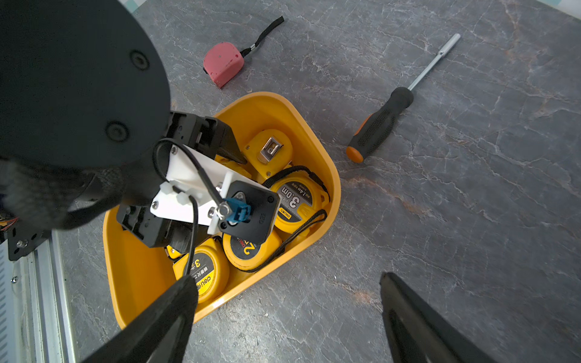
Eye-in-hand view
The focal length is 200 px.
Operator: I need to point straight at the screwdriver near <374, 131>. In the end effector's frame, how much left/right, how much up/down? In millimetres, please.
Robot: right by 92 mm, then up by 30 mm
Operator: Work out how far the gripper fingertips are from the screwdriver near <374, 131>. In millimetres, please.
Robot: ~181 mm
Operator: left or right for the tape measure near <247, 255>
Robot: left
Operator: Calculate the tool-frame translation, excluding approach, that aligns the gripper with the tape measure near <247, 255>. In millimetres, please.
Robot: left by 43 mm, then down by 77 mm
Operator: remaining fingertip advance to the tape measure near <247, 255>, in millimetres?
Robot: ~93 mm
